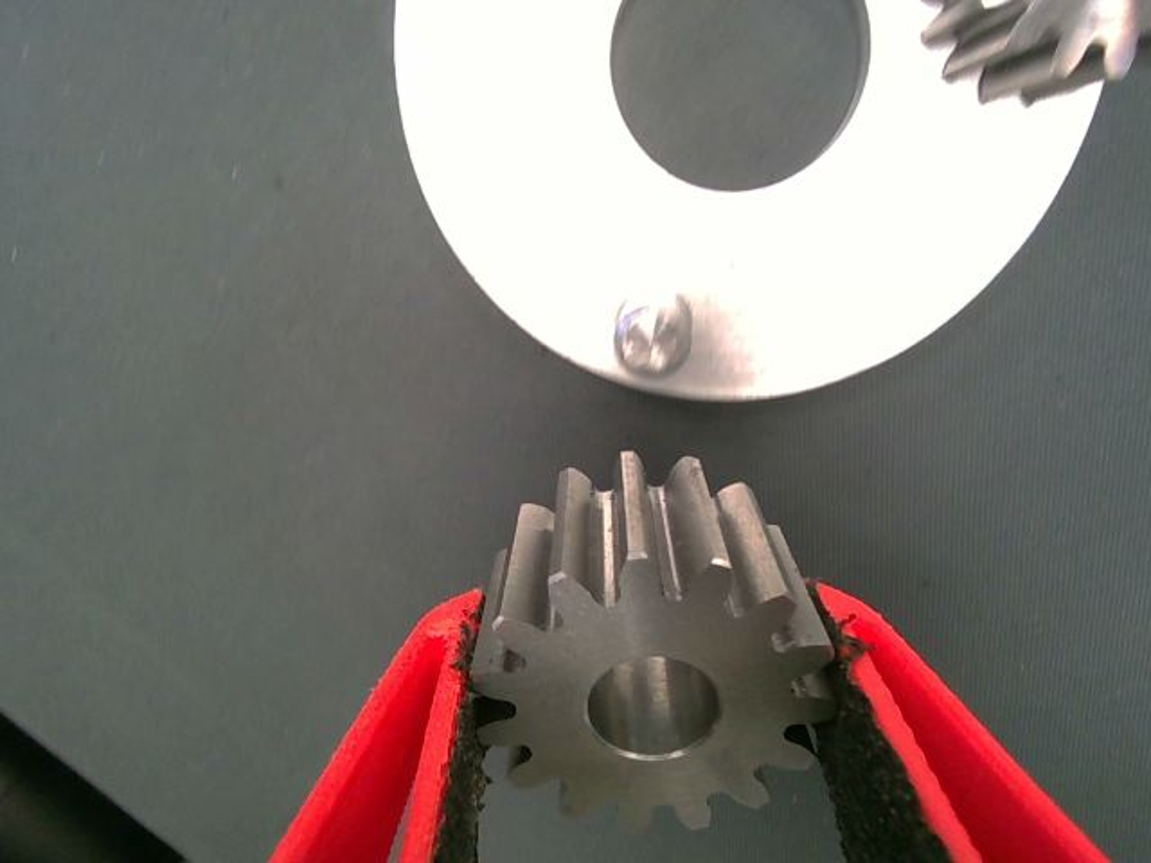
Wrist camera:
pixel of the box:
Box not visible
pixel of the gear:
(650, 691)
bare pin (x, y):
(650, 337)
